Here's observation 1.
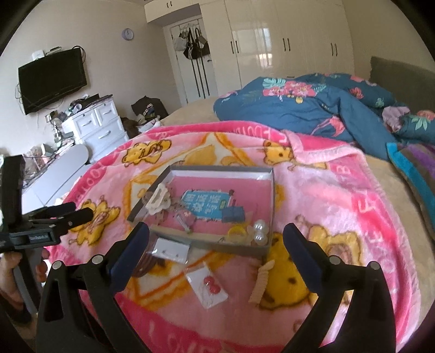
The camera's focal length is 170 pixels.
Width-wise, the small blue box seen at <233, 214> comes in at 43 mm.
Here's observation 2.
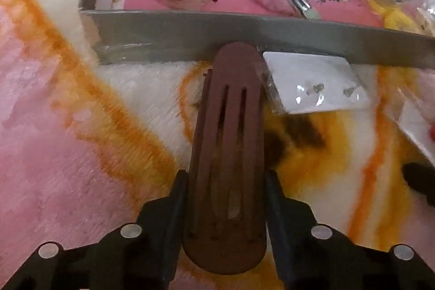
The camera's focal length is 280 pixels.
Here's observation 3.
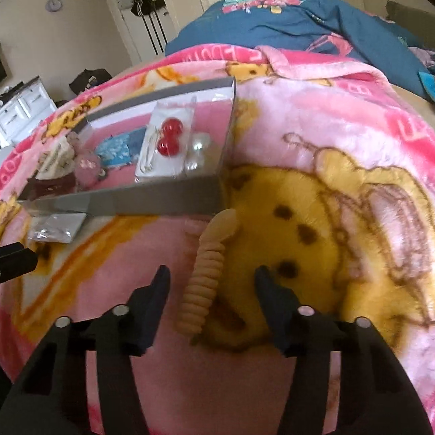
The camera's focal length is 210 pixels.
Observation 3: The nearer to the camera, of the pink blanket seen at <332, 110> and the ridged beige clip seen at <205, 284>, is the ridged beige clip.
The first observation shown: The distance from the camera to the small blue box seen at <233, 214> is 300 mm.
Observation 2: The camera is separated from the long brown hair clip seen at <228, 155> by 116 mm.
